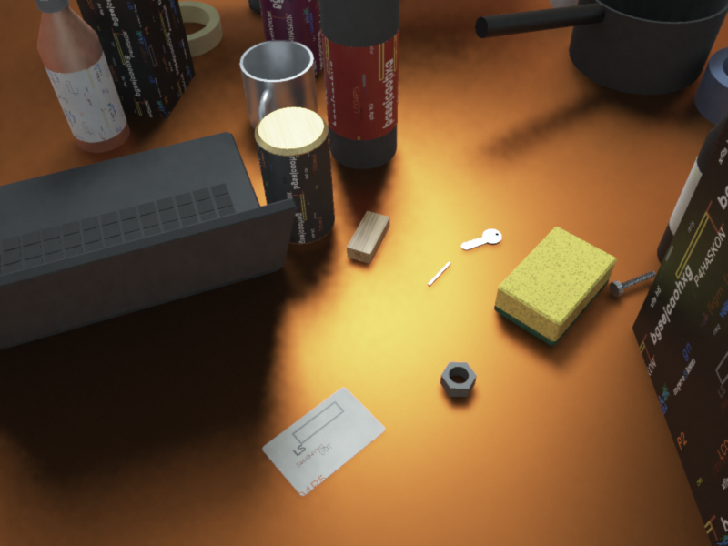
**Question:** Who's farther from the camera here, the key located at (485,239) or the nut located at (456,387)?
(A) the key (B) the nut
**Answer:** A

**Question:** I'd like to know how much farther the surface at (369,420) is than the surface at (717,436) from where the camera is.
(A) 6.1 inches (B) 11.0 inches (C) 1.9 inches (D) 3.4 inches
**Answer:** D

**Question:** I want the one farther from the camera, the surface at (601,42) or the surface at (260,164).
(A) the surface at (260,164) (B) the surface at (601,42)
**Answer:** B

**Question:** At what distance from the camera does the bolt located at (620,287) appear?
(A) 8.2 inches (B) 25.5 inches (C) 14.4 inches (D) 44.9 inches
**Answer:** B

